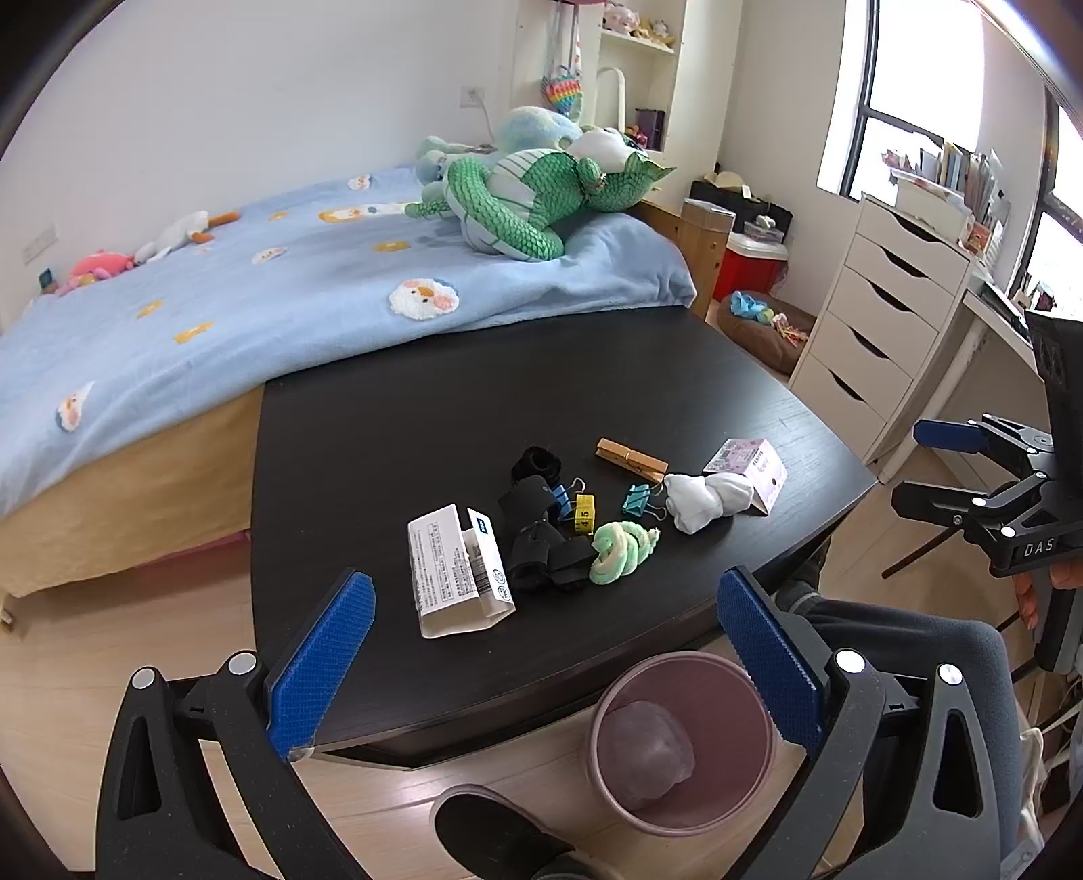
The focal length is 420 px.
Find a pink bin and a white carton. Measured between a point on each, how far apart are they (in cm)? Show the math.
Pink bin: pixel (704, 692), depth: about 43.1 cm
White carton: pixel (460, 581), depth: about 21.6 cm
Offset across the image: about 33.0 cm
Depth offset = 43.1 - 21.6 = 21.5 cm
Straight-line distance = sqrt(offset across the image^2 + depth offset^2) = sqrt(33.0^2 + 21.5^2) = 39.4 cm
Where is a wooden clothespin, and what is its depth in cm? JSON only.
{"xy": [652, 468], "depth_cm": 33.0}
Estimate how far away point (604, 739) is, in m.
0.466
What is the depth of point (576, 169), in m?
0.524
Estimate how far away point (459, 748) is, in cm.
45.2
